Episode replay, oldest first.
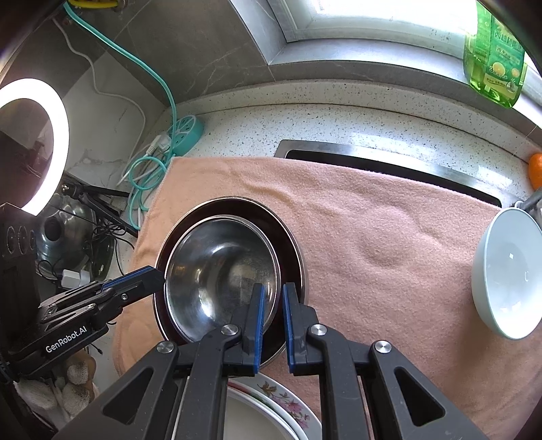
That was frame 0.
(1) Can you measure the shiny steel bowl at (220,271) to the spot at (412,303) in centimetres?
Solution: 17.7cm.
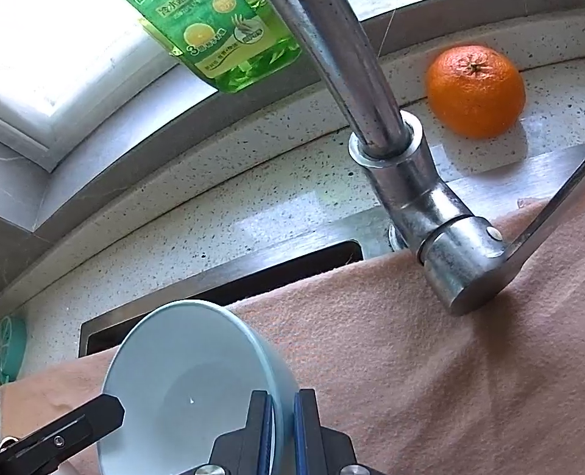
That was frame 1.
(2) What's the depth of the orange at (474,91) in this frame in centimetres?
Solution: 21.6cm.
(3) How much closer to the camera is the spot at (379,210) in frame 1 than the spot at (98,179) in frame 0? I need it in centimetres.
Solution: 9.2cm.
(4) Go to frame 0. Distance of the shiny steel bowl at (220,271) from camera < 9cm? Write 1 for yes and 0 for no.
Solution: 0
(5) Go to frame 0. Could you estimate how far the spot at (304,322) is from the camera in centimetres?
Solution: 8.6cm.
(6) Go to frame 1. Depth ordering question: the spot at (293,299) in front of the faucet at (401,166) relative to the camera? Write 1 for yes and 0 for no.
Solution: 0
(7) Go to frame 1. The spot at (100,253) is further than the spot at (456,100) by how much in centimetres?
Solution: 22.7cm.
